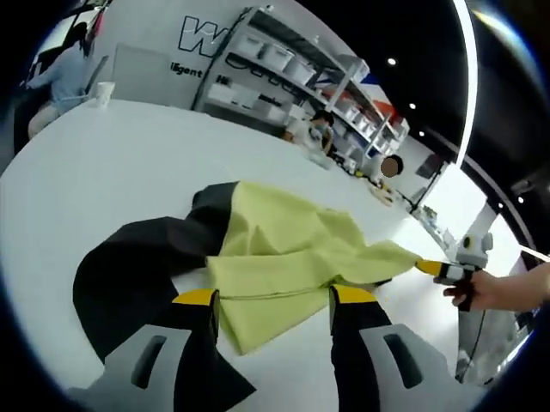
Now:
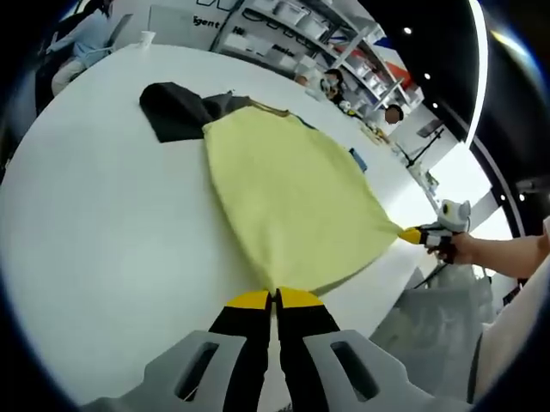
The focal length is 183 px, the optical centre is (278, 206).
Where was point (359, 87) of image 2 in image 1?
[348, 131]
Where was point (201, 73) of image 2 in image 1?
[164, 168]
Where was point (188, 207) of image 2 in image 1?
out of view
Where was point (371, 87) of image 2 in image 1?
[361, 129]
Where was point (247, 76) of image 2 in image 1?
[241, 157]
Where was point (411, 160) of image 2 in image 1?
[414, 205]
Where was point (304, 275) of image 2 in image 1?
out of view
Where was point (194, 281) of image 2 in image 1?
out of view
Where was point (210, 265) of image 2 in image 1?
out of view
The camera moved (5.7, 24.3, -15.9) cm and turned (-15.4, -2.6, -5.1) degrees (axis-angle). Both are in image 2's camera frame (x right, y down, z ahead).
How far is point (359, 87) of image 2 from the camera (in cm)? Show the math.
Same point in image 1: (348, 131)
Lens distortion: too large to triangulate
Depth ≈ 299.7 cm
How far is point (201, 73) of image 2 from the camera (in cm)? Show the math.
Same point in image 1: (164, 168)
Lens distortion: too large to triangulate
Depth ≈ 39.2 cm
